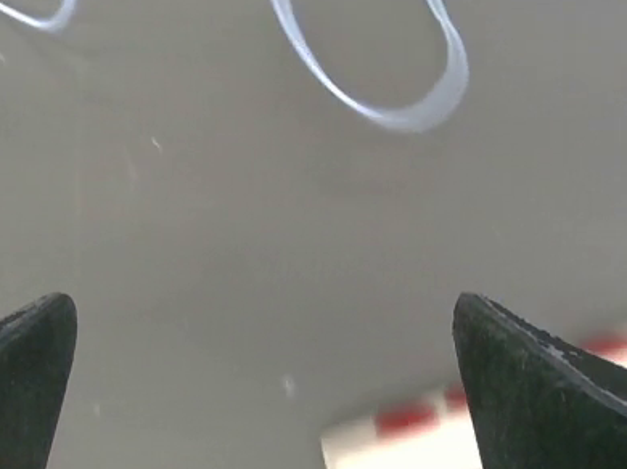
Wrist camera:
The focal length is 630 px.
Prompt: What's the camera depth reading for pixel (151, 137)?
Response: Its depth is about 344mm.

Prompt: What's the camera depth reading for pixel (491, 408)?
Response: Its depth is about 128mm.

Prompt: What's the camera depth reading for pixel (590, 252)?
Response: Its depth is about 413mm.

Prompt: What's the camera depth reading for pixel (139, 31)?
Response: Its depth is about 341mm.

Prompt: What's the camera depth reading for pixel (351, 383)?
Response: Its depth is about 374mm.

Prompt: What's the camera depth reading for pixel (364, 265)?
Response: Its depth is about 375mm.

